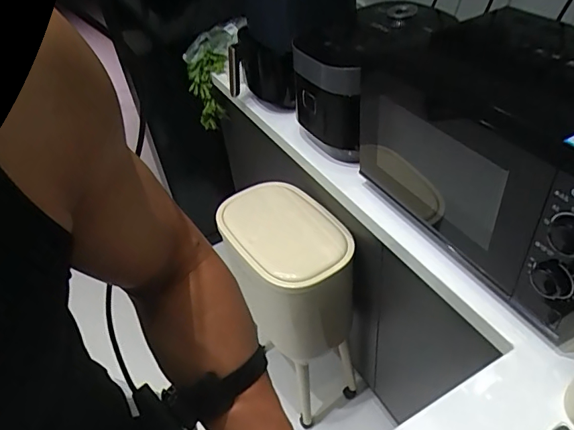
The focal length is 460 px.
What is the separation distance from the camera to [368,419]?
1249 mm

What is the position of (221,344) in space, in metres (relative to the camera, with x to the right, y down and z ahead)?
(-0.057, 0.112, 0.400)

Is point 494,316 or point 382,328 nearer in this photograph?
point 494,316

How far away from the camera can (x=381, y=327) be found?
107.4cm

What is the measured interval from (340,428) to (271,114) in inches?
34.16

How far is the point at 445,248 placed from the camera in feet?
2.46

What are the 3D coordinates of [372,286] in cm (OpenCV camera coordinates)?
(18.6, 15.6, 100.8)

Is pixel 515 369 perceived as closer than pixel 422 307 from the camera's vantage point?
Yes

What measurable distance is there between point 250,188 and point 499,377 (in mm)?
678

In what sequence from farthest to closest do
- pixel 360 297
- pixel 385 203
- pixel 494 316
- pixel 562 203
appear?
pixel 360 297, pixel 385 203, pixel 494 316, pixel 562 203

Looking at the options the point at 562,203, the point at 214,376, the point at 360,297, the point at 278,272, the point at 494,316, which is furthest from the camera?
the point at 360,297

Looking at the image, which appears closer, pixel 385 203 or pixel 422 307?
pixel 385 203

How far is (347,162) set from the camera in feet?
2.96

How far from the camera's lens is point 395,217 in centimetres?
80.8

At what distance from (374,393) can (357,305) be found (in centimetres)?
31.6

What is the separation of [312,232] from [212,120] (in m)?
0.51

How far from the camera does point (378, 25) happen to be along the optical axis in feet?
2.93

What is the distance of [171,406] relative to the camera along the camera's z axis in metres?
0.41

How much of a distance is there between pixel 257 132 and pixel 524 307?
0.75 metres

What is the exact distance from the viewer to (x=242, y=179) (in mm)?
1434

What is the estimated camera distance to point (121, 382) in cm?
43.2

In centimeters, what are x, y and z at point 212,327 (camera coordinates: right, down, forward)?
(-6.4, 9.8, 40.0)

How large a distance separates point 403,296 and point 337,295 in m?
0.20
